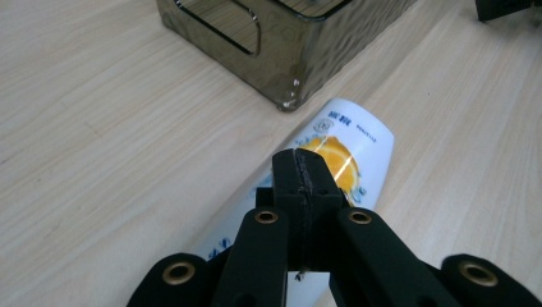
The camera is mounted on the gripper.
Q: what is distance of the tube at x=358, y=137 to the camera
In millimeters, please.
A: 157 mm
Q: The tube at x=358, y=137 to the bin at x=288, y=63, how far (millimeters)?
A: 61 mm
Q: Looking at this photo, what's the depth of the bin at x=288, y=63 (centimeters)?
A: 16.7 cm
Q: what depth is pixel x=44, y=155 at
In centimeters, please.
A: 17.1 cm
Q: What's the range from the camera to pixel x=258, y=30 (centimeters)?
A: 16.3 cm
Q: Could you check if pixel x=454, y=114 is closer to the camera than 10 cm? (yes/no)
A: No
